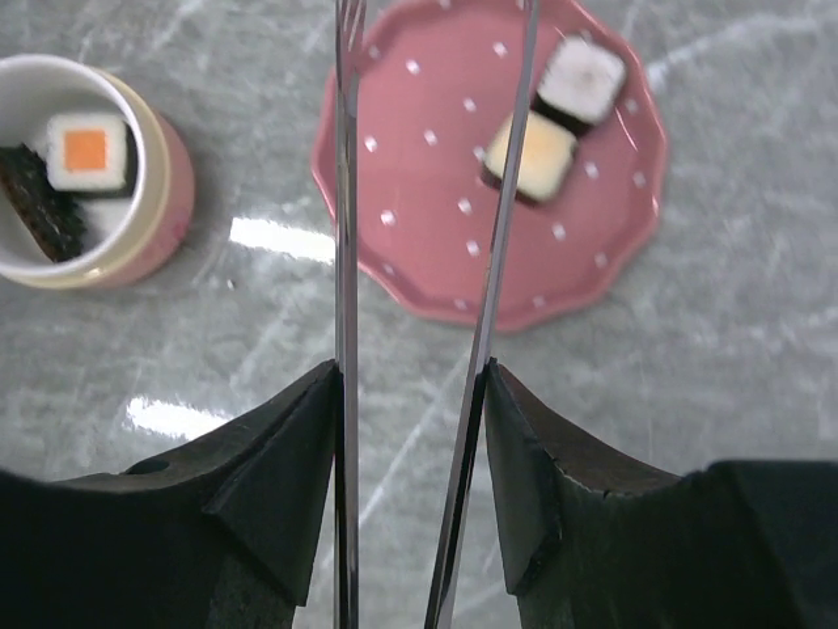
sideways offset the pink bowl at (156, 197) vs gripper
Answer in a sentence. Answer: My estimate is 13.2 centimetres left.
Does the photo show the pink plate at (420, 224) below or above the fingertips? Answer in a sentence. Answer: The pink plate at (420, 224) appears above the fingertips in the photo.
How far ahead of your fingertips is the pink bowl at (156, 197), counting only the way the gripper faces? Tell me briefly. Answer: Something like 12.6 centimetres.
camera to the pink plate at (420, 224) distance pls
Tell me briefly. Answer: 29.7 centimetres from the camera.
